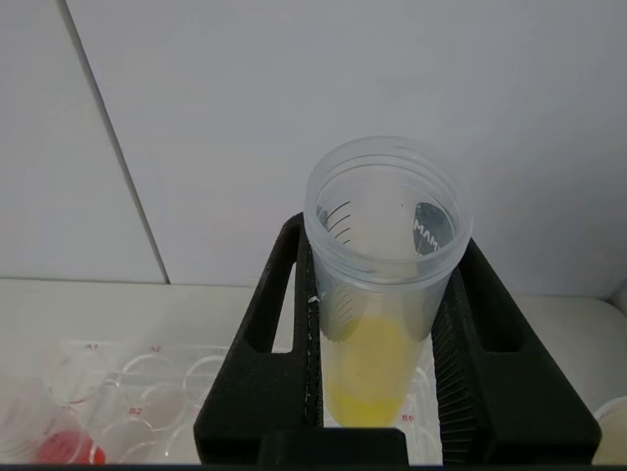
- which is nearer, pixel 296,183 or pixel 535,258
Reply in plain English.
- Pixel 296,183.
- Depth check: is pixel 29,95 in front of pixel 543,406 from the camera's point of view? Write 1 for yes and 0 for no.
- 0
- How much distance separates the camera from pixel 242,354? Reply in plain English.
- Its depth is about 8.2 cm.
